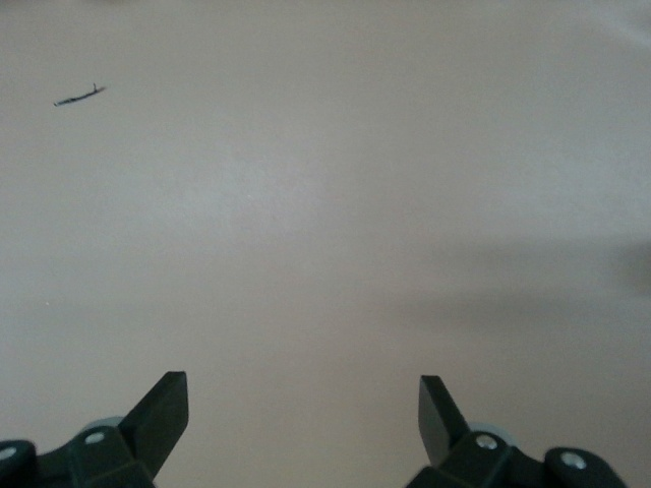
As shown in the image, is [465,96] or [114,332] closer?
[465,96]

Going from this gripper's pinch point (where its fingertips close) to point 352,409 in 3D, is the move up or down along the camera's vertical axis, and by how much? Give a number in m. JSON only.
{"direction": "down", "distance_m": 0.190}

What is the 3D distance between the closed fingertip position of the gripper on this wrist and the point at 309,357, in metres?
0.462

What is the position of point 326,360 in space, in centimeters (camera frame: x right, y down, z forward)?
(-0.4, 17.4, 61.2)

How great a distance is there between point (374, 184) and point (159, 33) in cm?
39.9

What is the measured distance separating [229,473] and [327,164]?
0.523 metres

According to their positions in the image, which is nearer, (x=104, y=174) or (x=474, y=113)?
(x=474, y=113)

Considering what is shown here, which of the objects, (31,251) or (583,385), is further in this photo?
(31,251)

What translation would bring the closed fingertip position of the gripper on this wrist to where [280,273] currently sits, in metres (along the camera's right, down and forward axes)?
(-0.064, -0.023, 0.442)

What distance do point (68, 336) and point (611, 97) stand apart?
2.967ft

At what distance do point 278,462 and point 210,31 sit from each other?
679 mm

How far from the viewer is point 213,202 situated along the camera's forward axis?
0.606 meters

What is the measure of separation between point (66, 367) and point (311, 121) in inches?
22.35

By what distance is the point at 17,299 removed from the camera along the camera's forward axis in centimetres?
64.7

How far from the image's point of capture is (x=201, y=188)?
60.6cm

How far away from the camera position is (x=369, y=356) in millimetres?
606

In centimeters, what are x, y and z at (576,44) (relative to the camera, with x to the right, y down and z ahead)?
(34.5, -28.5, 54.5)

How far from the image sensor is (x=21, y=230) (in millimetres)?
636

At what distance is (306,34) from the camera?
1.882ft

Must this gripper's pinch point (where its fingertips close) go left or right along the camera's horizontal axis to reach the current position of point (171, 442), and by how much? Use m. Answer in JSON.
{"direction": "left", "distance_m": 0.043}

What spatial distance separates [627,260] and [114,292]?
2.560 ft

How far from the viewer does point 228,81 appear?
589 millimetres

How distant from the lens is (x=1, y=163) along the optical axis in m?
0.629

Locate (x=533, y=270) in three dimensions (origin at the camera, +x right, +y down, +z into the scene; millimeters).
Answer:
(300, 33, 575)

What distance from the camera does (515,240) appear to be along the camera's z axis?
0.574m
